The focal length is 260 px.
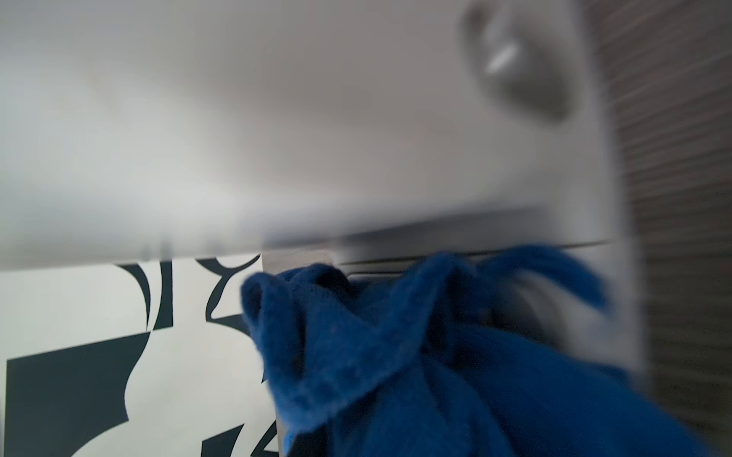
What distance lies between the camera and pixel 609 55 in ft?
0.204

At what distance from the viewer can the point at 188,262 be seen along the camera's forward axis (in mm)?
409

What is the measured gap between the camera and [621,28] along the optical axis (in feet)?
0.198

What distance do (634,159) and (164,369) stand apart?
51.7cm

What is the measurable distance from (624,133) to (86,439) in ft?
1.866

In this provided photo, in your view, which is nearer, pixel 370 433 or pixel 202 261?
pixel 370 433

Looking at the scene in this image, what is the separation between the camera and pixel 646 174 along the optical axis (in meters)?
0.059

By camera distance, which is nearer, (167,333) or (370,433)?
(370,433)

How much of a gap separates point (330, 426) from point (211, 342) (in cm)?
43.5

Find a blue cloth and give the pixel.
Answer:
[395,356]

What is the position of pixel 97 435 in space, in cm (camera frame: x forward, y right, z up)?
(34.1, -33.9, -25.5)

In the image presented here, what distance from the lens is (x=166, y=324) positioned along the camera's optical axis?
0.389 metres

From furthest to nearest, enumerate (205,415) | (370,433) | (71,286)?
(205,415)
(71,286)
(370,433)

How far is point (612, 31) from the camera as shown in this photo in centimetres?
6.1

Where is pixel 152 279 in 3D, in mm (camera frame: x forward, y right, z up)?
(385, -301, -68)

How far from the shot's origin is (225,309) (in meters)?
0.429

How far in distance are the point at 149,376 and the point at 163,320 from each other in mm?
73

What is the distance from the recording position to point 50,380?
0.324m
